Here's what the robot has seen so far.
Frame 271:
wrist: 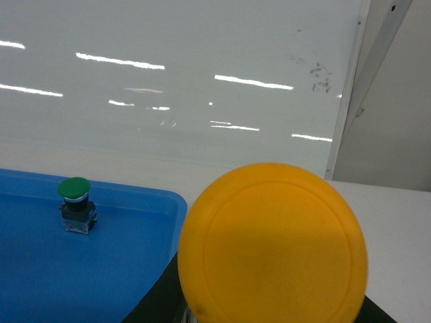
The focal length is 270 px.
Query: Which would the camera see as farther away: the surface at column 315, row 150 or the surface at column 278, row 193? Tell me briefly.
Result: The surface at column 315, row 150 is further away.
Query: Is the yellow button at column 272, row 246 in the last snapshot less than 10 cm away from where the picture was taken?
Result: yes
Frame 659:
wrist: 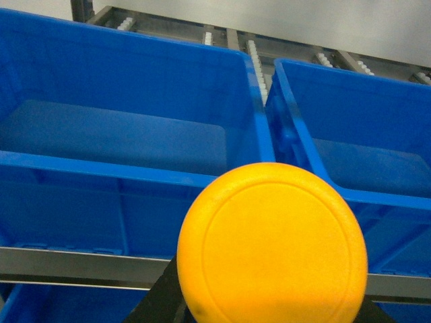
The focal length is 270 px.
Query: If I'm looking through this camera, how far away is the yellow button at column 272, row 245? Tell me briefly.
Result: Depth: 6.2 cm.
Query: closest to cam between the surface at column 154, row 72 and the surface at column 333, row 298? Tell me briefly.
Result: The surface at column 333, row 298.
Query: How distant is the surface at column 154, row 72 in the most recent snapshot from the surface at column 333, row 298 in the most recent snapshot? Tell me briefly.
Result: I get 49.7 cm.
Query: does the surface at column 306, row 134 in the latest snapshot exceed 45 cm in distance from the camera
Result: no
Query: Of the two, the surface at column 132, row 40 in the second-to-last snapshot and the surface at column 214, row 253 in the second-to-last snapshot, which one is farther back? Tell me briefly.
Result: The more distant is the surface at column 132, row 40 in the second-to-last snapshot.
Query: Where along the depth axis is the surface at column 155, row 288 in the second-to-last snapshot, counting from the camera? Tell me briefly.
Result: 7.1 cm, roughly.
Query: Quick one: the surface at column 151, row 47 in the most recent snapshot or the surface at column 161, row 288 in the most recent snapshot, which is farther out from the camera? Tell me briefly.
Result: Probably the surface at column 151, row 47 in the most recent snapshot.
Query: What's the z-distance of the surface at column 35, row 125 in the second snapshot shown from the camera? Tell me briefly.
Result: Estimated at 48.5 cm.
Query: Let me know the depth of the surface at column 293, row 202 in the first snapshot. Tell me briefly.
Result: I'd estimate 6.7 cm.
